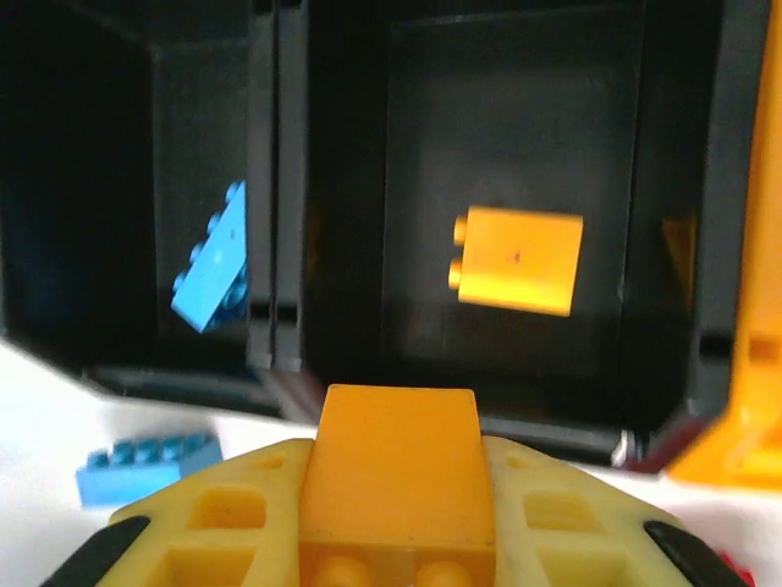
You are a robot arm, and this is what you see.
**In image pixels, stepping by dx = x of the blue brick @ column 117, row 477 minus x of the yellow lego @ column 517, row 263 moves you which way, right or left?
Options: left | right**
left

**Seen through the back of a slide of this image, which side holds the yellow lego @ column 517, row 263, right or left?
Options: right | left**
left

